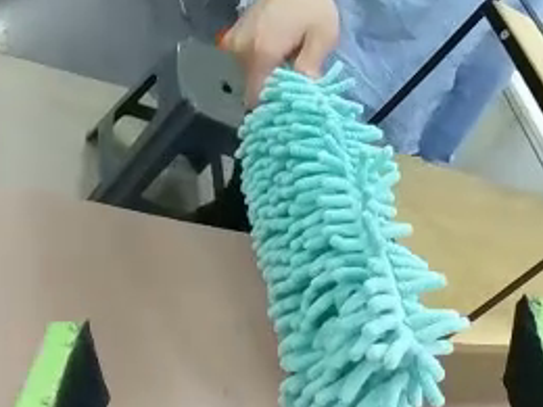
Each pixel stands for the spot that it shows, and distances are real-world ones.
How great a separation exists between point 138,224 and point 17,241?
4.87 inches

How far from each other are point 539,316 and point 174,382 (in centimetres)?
50.9

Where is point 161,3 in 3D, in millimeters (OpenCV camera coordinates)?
(-376, -683, 2513)

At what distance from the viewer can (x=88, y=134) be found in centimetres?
196.4

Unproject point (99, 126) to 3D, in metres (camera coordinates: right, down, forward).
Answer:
(-0.457, -0.200, 1.967)

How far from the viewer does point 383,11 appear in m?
0.832

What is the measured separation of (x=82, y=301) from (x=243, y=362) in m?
0.154

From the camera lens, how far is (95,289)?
61.6 centimetres

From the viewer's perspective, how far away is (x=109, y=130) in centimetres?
195.4

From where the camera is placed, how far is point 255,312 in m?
0.707

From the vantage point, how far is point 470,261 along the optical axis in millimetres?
660

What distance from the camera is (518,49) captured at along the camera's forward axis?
0.531 m

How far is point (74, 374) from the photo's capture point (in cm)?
13.1

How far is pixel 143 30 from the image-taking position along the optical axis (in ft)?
7.743

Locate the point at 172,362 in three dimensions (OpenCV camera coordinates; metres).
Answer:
(-0.081, 0.133, 0.618)
